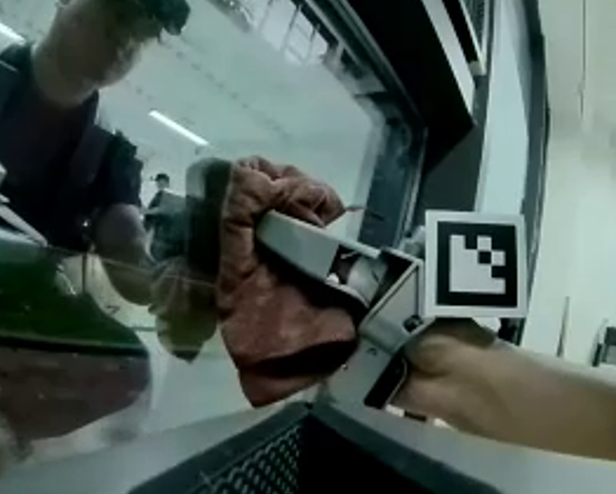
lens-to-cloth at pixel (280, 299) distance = 23.4 cm
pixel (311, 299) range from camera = 22.7 cm
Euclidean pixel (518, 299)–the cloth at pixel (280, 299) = 14.8 cm
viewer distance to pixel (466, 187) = 54.0 cm
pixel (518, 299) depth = 19.0 cm
